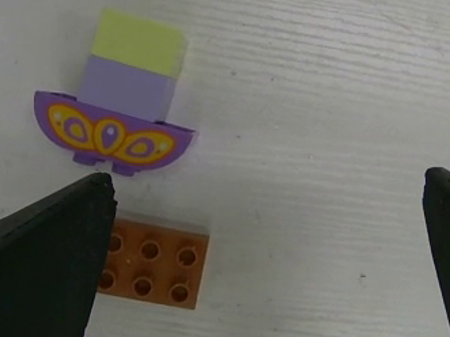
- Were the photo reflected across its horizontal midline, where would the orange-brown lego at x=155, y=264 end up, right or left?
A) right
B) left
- B) left
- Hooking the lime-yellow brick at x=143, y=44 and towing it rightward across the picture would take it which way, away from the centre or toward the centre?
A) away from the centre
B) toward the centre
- B) toward the centre
